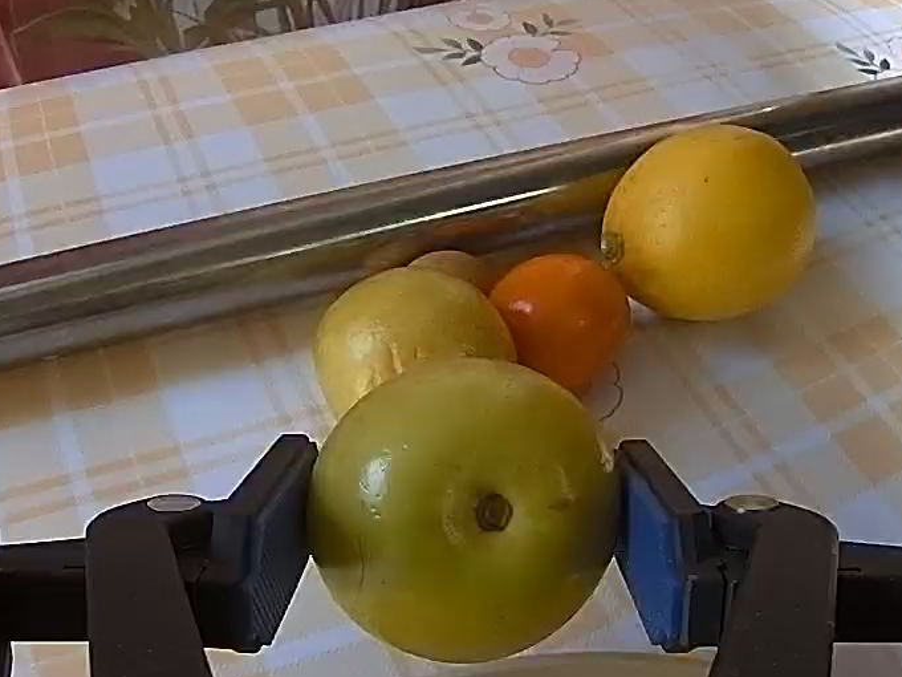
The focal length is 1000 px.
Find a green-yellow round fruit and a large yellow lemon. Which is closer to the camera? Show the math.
Green-yellow round fruit: at (464, 509), depth ≈ 12.4 cm
Large yellow lemon: at (712, 223), depth ≈ 25.7 cm
Depths: 12.4 < 25.7
Answer: green-yellow round fruit
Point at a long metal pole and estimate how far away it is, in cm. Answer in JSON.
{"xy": [80, 283], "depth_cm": 24.2}
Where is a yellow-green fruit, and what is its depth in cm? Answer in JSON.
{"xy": [405, 329], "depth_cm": 22.0}
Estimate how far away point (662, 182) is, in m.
0.26
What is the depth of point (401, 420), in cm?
12.8
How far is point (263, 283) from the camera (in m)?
0.26
